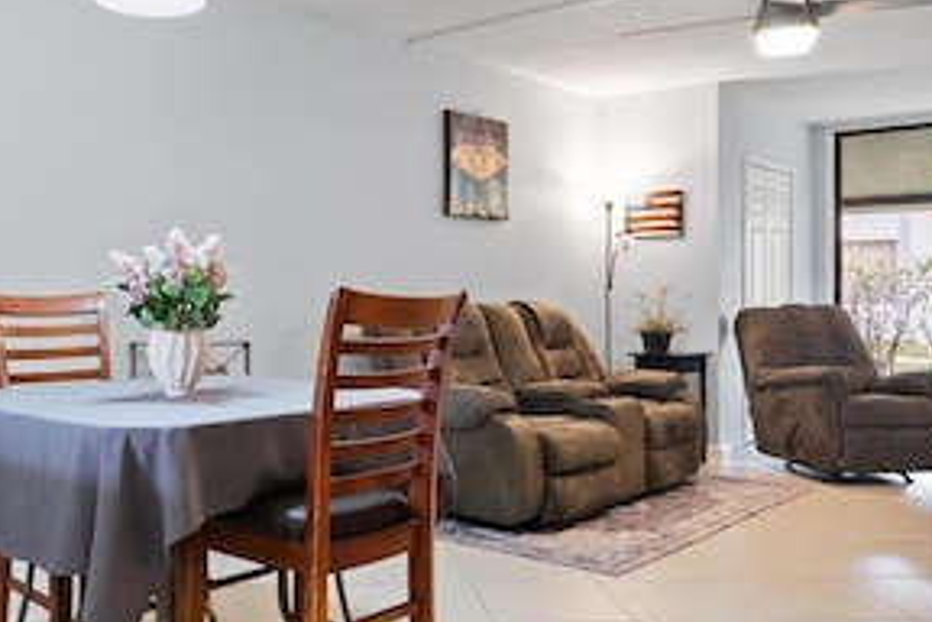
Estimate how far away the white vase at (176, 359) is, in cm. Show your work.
Edge pixels: (175, 329), (175, 398)
Physical span ≈ 17.1 cm
Span in the image = 398 − 329 = 69 px
Focal length ≈ 990 px
Distance = focal length × physical span / span in the image = 990 × 17.1 / 69 = 245.3 cm
